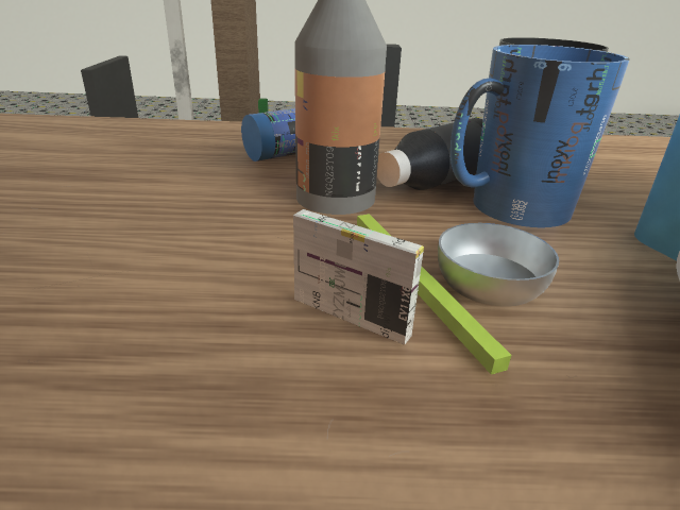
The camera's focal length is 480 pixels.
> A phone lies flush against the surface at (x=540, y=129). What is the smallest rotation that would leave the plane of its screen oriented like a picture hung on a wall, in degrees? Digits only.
3
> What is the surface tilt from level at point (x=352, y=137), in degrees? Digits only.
90
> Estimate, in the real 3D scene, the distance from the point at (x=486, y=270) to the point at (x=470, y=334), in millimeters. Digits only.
82
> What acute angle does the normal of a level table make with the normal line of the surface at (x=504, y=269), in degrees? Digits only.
0
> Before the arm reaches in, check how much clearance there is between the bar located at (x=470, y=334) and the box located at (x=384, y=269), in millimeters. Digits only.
24
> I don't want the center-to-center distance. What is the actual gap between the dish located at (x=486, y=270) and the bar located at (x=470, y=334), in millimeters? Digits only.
9
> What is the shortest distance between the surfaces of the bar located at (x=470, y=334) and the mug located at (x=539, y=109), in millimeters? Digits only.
75
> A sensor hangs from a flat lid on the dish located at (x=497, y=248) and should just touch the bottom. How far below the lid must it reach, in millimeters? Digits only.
21
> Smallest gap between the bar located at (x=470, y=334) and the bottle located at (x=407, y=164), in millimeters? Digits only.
52
